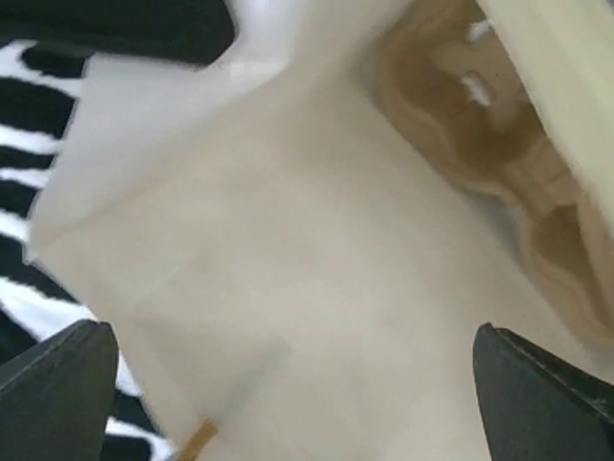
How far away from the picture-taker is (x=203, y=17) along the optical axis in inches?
5.25

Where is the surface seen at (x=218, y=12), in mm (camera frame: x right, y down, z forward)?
(-18, -44, 136)

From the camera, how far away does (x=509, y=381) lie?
12.4cm

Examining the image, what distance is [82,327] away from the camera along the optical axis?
135mm

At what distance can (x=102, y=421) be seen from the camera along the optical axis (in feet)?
0.449

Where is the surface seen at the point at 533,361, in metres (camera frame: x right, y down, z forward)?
(0.039, 0.022, 0.113)

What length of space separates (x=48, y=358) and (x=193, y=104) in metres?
0.069

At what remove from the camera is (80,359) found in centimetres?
12.3

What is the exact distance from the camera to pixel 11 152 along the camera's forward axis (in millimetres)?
439

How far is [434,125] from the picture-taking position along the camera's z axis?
0.336m

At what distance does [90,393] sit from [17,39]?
0.216 feet

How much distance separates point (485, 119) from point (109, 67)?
23.5 cm

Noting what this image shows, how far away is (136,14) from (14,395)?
0.069 metres

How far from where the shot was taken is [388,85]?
13.03 inches

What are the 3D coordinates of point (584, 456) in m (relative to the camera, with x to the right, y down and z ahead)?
(0.038, 0.031, 0.091)

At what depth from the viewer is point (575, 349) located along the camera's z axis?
1.110 feet
